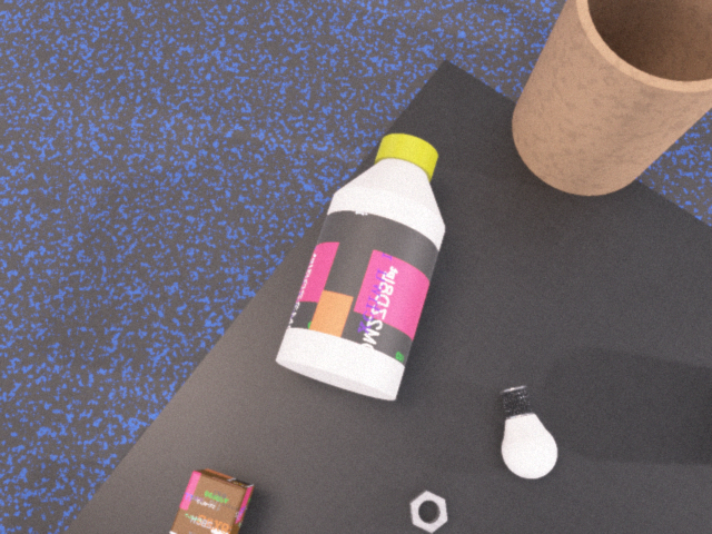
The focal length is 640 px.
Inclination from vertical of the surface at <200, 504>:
90 degrees
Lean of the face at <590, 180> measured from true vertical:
0 degrees
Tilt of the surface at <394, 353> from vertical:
39 degrees
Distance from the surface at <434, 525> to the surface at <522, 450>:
54 millimeters
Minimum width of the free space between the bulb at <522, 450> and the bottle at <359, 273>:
50 millimeters
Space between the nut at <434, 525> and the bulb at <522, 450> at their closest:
34 millimeters
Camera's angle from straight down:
16 degrees
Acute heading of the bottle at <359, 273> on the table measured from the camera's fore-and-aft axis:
15 degrees
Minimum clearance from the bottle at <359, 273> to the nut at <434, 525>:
46 millimeters
